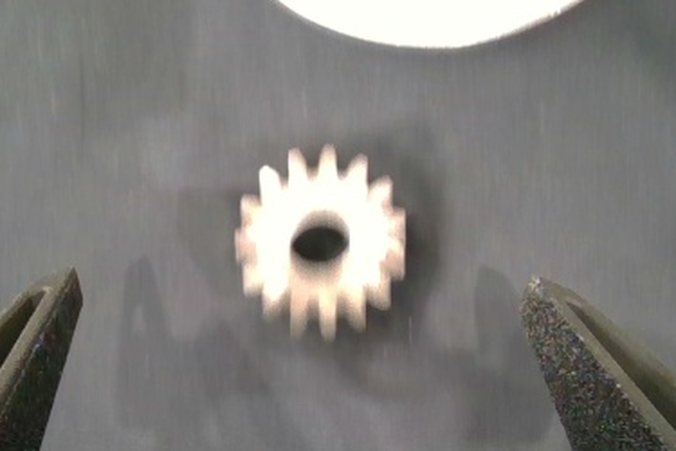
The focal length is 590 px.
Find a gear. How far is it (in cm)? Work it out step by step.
Pixel: (321, 224)
Opposite edges: (235, 243), (404, 243)
Span in pixels = 404 - 235 = 169 px
Real span ~ 4.2 cm
Distance = focal length * real span / span in pixels = 590 * 4.2 / 169 = 14.7 cm
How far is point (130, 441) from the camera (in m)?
0.186
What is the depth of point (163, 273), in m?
0.175
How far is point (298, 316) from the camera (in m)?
0.149
